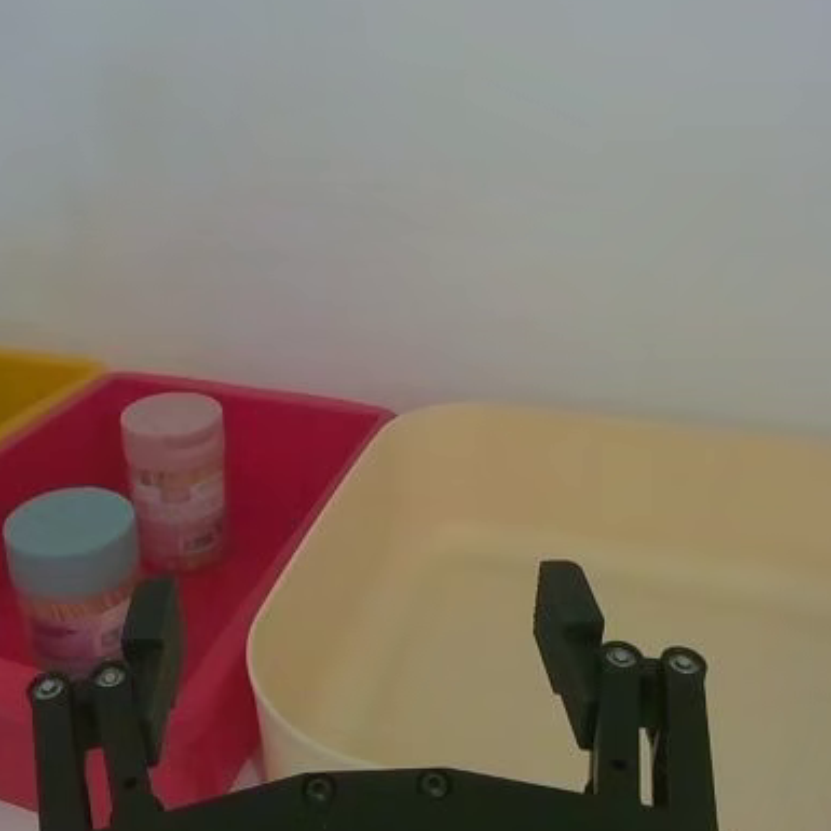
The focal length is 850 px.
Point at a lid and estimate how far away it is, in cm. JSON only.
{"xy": [70, 538], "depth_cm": 31.0}
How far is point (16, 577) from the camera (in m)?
0.31
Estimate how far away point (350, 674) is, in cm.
36.3
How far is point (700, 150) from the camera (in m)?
0.41
